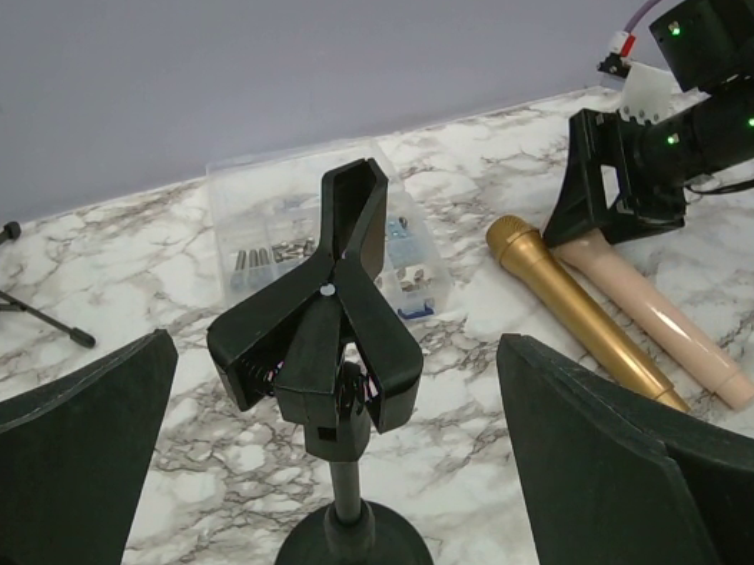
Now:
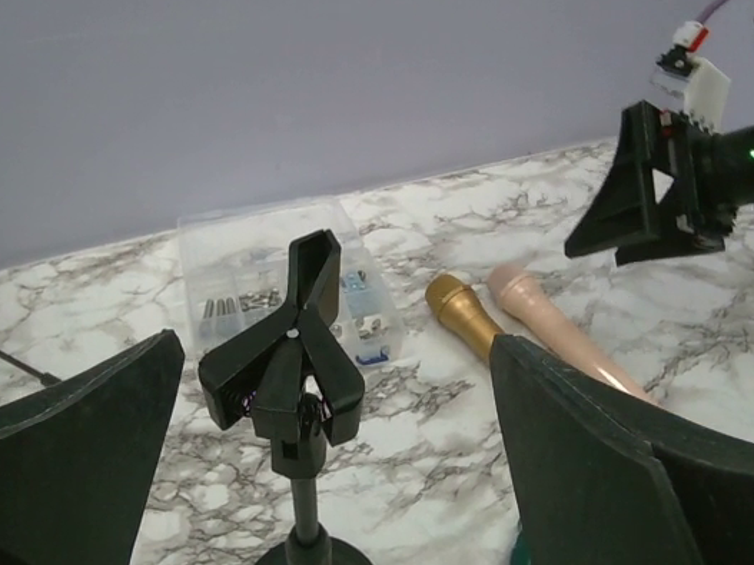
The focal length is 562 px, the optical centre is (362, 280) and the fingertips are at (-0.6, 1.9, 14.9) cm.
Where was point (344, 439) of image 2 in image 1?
[394, 425]
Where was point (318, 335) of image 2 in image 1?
[360, 293]
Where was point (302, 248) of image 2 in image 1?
[338, 182]
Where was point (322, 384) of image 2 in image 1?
[367, 355]
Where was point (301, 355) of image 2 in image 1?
[339, 318]
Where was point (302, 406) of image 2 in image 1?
[341, 384]
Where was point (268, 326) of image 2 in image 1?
[296, 282]
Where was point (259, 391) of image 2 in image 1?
[286, 363]
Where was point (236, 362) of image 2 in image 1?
[256, 329]
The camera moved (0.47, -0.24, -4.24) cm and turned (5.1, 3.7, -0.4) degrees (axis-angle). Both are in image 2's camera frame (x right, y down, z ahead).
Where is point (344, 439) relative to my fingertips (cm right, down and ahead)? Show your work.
Same point in image 1: (394, 425)
Lens distortion: small
Corrected for the turn = (394, 425) rotated by (-5.1, -3.7, 0.4) degrees = (357, 480)
Shift in y = 480 − 439 = 41 px
Pixels from centre = 480 − 280 = 200 px
Depth = (focal length × move down − pixels from centre × move ahead) ÷ shift = (562 × (-0.24) − 200 × (-4.24)) ÷ 41 = (-134.88 − (-848)) ÷ 41 = 713.12 ÷ 41 = 17.4 cm
Right of the camera = (x − centre x) × depth ÷ focal length = (344 − 362) × 17.4 ÷ 562 = -0.6 cm
Down from the camera = (y − centre y) × depth ÷ focal length = (439 − 280) × 17.4 ÷ 562 = 4.9 cm
From the fingertips = (right, down, depth) − fingertips = (-0.6, 4.9, 17.4) − (-0.6, 1.9, 14.9) = (0.0, 3.0, 2.5) cm
Between the fingers? no
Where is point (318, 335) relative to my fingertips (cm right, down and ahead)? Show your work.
Same point in image 1: (360, 293)
Lens distortion: small
Corrected for the turn = (360, 293) rotated by (-5.1, -3.7, 0.4) degrees = (323, 343)
Shift in y = 343 − 335 = 8 px, too small to triangulate
Estimated depth ≈ 18.2 cm
Right of the camera = (x − centre x) × depth ÷ focal length = (318 − 362) × 18.2 ÷ 562 = -1.4 cm
Down from the camera = (y − centre y) × depth ÷ focal length = (335 − 280) × 18.2 ÷ 562 = 1.8 cm
From the fingertips = (right, down, depth) − fingertips = (-1.4, 1.8, 18.2) − (-0.6, 1.9, 14.9) = (-0.8, -0.1, 3.3) cm
Between the fingers? no
